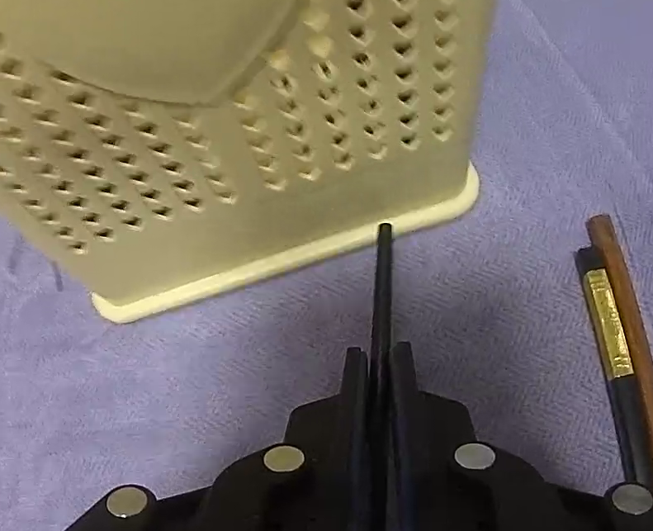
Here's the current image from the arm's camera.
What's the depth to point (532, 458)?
about 11.2 cm

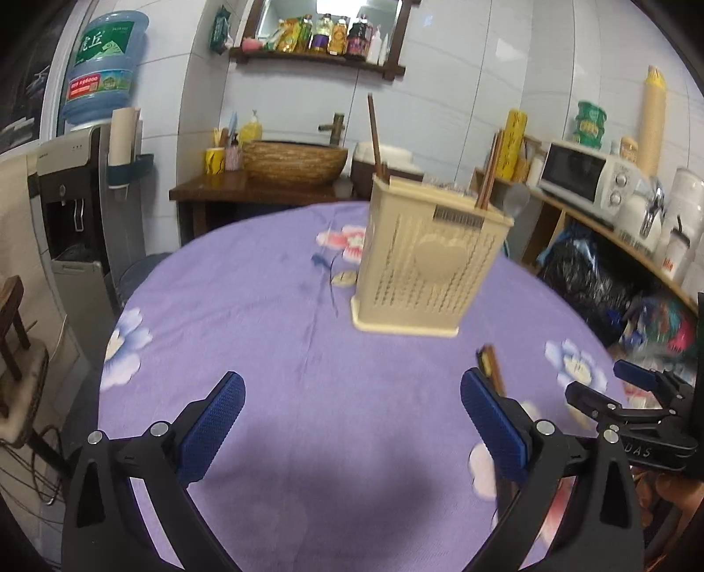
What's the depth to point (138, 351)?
about 19.5 cm

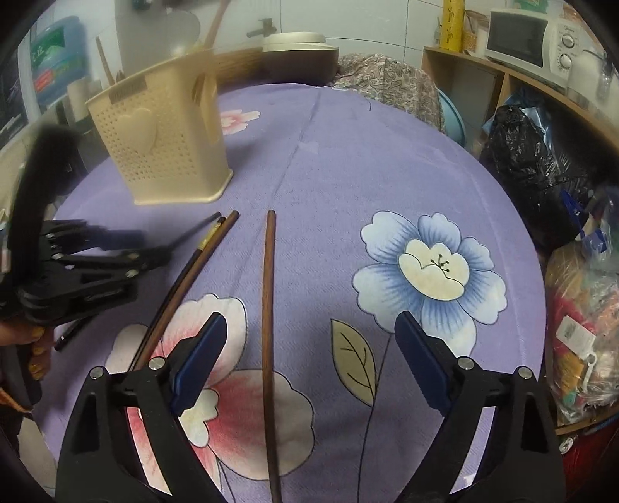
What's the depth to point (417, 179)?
about 24.9 cm

